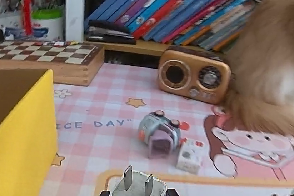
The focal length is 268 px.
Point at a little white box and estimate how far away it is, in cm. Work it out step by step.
Location: (190, 157)
Opposite edges: (178, 151), (202, 160)
Span in the image = sqrt((202 - 178)**2 + (160 - 151)**2) = 26 px
True span ~ 3.6 cm
Depth = focal length * true span / span in the image = 268 * 3.6 / 26 = 37.1 cm
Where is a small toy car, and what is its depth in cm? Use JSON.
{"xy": [160, 132], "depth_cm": 36.0}
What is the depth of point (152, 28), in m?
0.674
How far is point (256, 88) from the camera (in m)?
0.478
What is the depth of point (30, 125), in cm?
25.0
